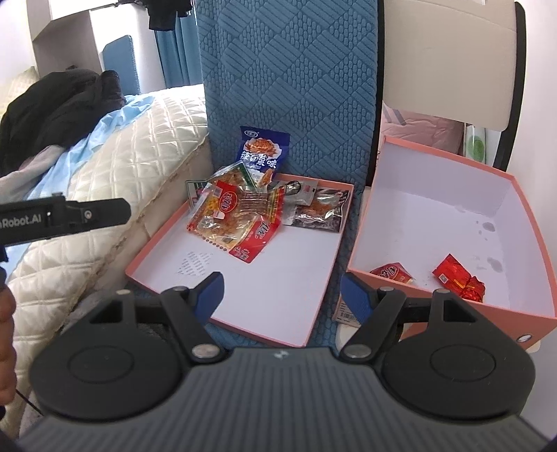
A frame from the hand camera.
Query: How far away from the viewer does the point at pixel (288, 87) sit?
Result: 0.442 metres.
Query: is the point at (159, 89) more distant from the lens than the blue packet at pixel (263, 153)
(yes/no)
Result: Yes.
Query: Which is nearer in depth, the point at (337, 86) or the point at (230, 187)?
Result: The point at (337, 86).
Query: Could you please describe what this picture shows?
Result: A black two-jawed gripper is in front of two shallow pink-rimmed trays holding shiny snack-like packets, with quilted fabric and bedding around them.
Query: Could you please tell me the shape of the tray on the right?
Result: It is roughly rectangular with a raised rim.
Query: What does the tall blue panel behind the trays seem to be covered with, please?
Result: Quilted fabric
